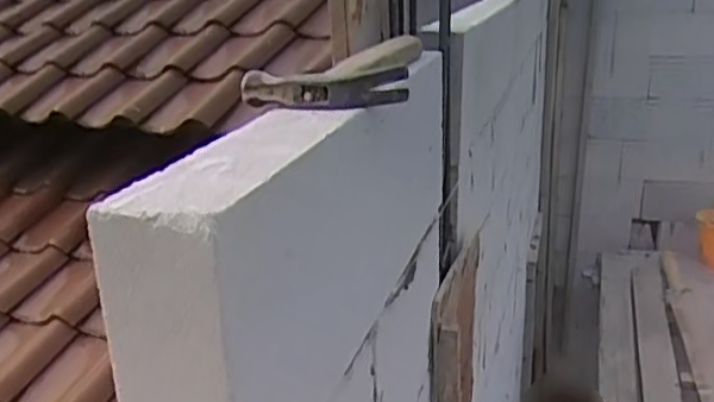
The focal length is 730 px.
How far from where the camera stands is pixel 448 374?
0.985 m

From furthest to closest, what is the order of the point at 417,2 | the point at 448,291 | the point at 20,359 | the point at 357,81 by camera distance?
the point at 20,359 > the point at 417,2 > the point at 448,291 > the point at 357,81

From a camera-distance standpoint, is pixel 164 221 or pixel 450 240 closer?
pixel 164 221

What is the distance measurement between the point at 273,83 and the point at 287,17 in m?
2.229

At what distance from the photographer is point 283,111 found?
597mm

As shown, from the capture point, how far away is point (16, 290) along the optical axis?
2.196 meters

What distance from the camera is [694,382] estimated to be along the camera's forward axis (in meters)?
2.261

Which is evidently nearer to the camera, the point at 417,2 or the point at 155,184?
the point at 155,184

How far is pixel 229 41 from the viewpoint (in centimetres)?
255.0

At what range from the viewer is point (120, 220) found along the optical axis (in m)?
0.375

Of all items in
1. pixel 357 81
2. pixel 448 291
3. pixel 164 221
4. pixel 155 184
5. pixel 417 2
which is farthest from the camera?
pixel 417 2

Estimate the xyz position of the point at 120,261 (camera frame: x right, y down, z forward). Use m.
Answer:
(-0.124, 0.031, 0.383)

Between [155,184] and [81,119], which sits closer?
[155,184]

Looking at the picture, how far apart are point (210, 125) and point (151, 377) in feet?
6.237

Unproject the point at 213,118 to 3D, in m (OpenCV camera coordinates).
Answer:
(-0.439, -0.253, 2.246)

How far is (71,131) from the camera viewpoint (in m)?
2.689

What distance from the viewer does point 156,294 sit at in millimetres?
385

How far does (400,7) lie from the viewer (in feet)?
3.652

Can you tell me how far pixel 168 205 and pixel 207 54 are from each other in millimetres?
2345

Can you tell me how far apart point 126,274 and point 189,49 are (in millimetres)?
2477

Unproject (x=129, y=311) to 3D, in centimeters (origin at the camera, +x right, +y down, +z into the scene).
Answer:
(-12.2, 5.9, 39.4)

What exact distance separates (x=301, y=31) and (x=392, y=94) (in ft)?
7.800

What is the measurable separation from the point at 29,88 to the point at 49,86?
0.082 m
